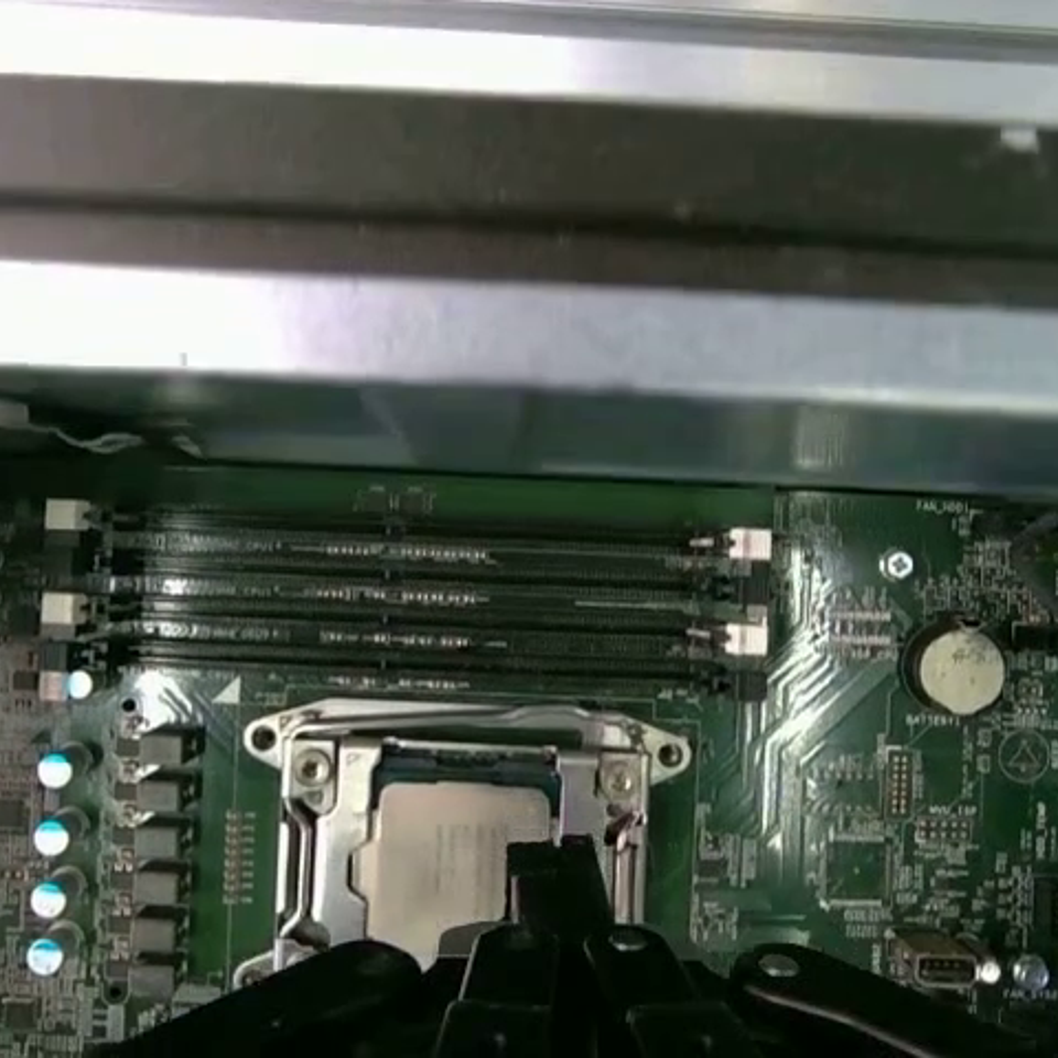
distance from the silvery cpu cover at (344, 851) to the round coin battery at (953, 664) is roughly 145 millimetres
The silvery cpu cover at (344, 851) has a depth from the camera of 195 millimetres.
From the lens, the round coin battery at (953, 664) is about 200 millimetres away.
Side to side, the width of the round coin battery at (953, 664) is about 24 millimetres.
